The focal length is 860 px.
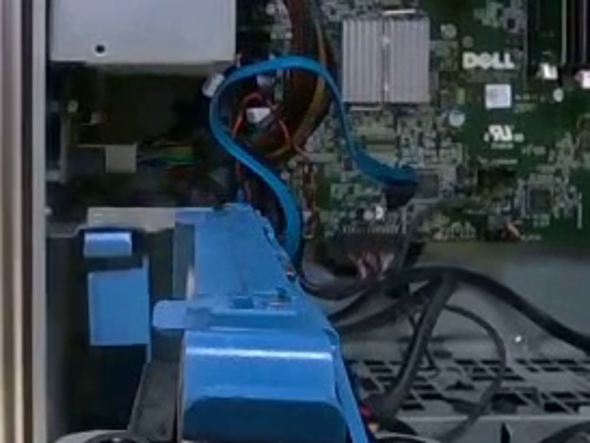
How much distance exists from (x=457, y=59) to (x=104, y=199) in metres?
0.207

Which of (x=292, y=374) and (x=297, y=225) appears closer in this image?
(x=292, y=374)

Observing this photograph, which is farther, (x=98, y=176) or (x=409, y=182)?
(x=409, y=182)

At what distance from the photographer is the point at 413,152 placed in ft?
1.477

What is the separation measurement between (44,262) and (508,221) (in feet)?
0.873

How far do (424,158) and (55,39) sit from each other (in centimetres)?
23.1

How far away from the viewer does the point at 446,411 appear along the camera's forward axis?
394mm

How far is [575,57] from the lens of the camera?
44.4cm

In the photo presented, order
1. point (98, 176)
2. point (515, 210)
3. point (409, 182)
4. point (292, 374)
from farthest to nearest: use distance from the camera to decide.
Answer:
point (515, 210), point (409, 182), point (98, 176), point (292, 374)

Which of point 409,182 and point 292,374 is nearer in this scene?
point 292,374

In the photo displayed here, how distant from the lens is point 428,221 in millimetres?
457

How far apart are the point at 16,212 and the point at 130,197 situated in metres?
0.111

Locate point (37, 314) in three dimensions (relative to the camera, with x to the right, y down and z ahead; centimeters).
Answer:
(-8.6, 3.1, 28.1)

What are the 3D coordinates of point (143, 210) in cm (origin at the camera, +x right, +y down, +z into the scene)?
(-5.4, -0.4, 30.0)

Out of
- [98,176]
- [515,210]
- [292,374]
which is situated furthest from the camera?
[515,210]

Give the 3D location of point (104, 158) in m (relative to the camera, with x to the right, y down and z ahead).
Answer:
(-0.071, -0.023, 0.315)

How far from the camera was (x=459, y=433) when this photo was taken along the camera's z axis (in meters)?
0.386

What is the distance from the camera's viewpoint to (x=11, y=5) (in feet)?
1.379

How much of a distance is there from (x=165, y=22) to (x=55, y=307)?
4.47 inches

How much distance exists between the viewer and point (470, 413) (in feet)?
1.283

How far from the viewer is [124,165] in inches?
13.64

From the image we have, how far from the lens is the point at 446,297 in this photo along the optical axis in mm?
469

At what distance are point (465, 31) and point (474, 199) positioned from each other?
0.284 feet
